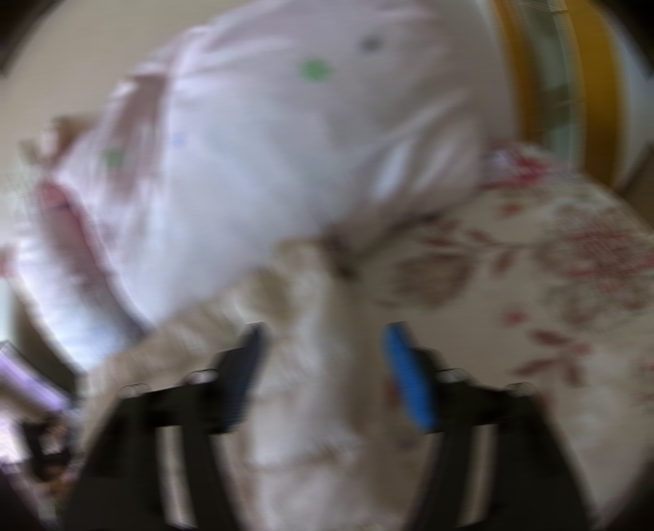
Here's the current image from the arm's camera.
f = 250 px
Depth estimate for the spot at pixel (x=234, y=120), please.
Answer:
around 16.1 centimetres
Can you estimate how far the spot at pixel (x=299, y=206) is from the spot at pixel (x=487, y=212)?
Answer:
around 20.1 centimetres
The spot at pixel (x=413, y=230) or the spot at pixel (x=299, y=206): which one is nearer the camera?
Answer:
the spot at pixel (x=299, y=206)
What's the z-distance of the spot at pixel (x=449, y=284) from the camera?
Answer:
around 20.5 centimetres
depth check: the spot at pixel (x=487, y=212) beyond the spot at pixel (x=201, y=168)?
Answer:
yep
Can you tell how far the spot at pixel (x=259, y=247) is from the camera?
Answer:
around 21.6 centimetres
